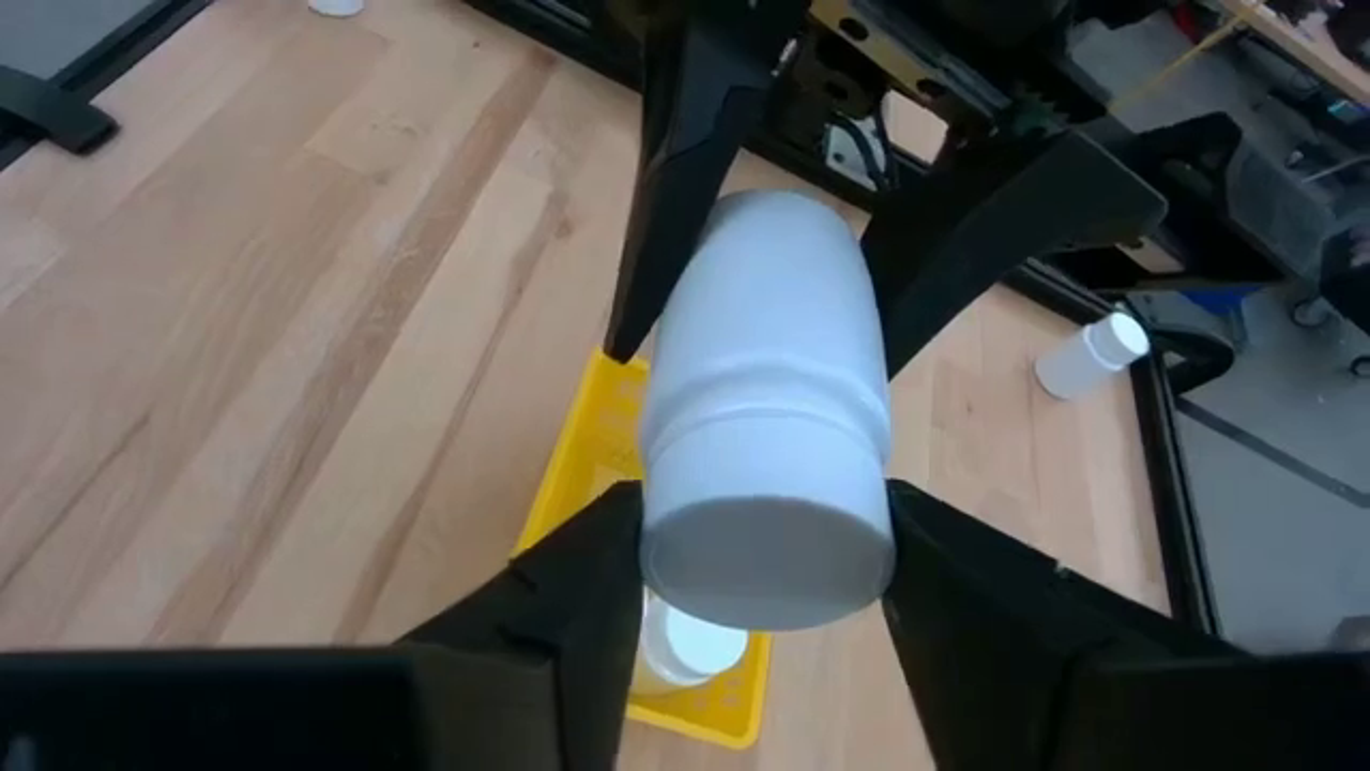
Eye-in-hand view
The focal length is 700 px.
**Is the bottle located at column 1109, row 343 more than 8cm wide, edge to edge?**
no

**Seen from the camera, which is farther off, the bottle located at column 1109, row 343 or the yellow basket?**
the bottle

